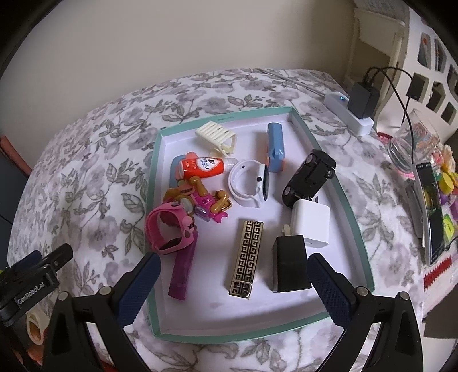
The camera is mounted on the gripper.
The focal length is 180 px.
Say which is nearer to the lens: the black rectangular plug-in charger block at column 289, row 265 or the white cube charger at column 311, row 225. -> the black rectangular plug-in charger block
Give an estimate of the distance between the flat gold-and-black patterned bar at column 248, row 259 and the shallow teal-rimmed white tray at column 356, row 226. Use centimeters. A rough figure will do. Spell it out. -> twelve centimetres
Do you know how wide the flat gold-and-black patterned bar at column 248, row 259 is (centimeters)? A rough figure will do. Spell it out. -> two centimetres
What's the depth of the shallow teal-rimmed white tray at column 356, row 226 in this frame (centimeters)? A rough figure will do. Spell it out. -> fifteen centimetres
